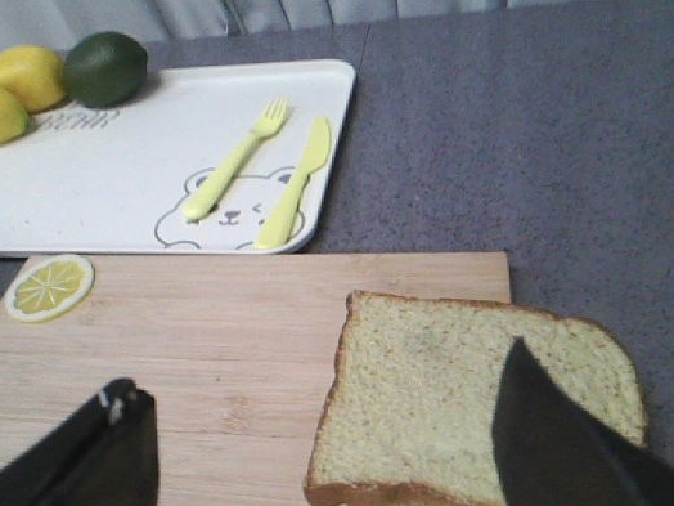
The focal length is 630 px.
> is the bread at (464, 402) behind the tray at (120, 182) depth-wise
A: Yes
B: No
B
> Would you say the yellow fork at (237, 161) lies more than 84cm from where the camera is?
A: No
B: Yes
A
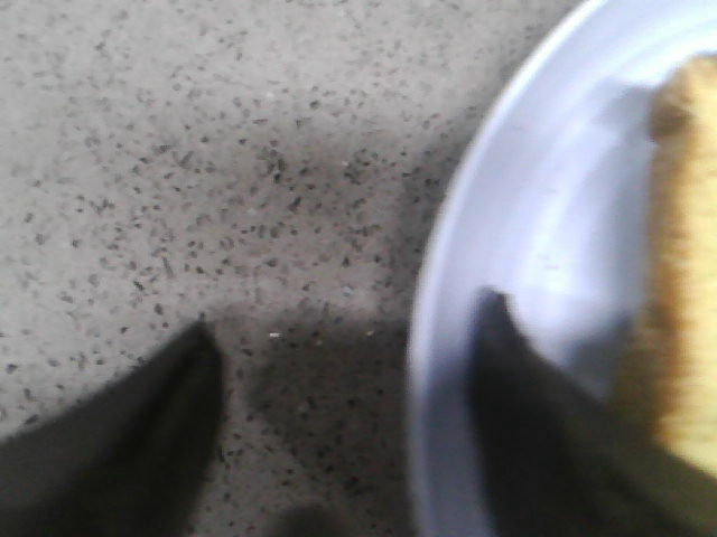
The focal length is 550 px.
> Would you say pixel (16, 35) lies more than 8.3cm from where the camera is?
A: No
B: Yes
B
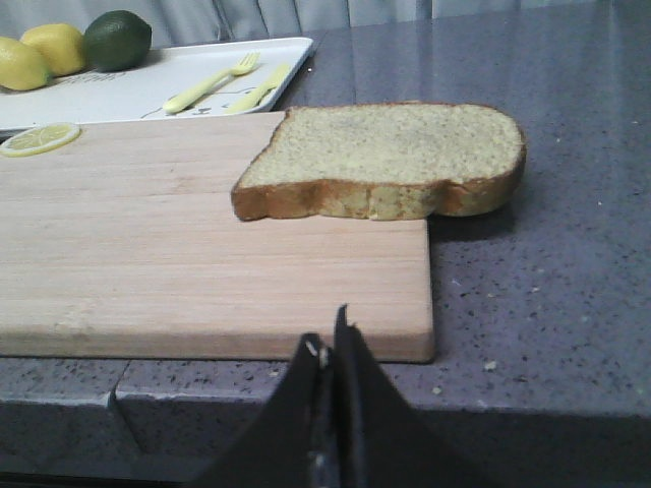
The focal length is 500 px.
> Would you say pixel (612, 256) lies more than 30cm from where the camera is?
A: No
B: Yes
A
